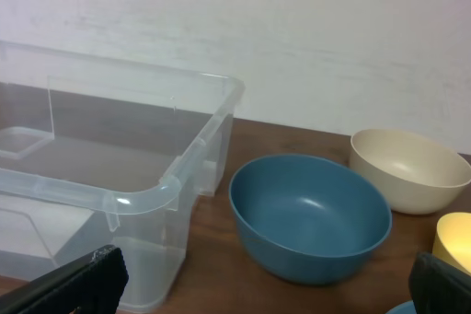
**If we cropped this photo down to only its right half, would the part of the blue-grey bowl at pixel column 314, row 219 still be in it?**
Yes

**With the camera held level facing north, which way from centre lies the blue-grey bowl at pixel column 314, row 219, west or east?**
East

